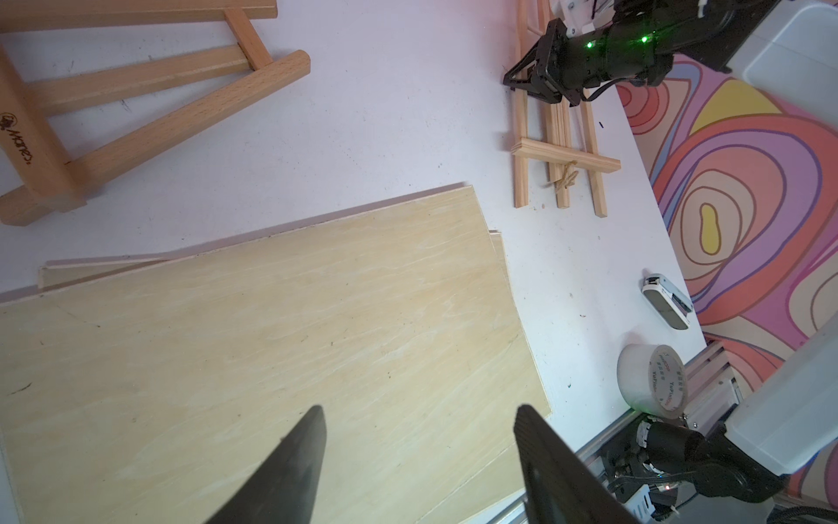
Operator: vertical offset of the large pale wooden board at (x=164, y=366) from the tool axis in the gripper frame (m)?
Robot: The gripper should go 0.094 meters down.
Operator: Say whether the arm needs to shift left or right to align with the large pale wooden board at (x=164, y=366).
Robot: Pretty sure it's left.
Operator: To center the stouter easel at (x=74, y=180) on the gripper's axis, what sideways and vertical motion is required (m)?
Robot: Shift 0.263 meters left and 0.036 meters up.
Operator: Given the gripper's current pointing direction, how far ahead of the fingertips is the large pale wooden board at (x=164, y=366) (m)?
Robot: 0.113 meters or so.
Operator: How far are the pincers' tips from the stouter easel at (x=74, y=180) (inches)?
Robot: I'd put it at 12.2 inches.
